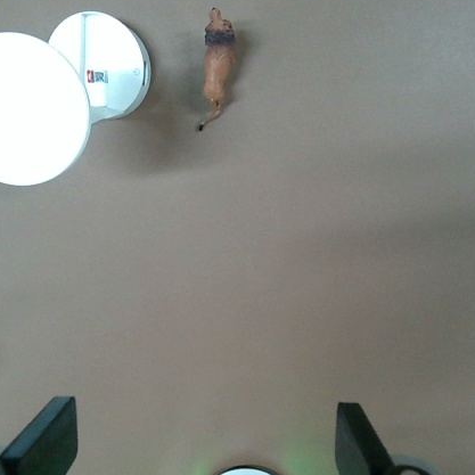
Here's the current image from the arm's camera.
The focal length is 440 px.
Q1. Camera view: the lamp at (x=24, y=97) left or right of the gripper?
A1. left

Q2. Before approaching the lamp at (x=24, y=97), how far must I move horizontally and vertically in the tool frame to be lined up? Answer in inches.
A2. left by 6.2, up by 6.9

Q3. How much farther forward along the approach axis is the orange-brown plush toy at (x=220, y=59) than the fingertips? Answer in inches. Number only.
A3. 13.5

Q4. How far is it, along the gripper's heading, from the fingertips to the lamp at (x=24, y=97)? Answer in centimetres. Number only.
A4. 20.1

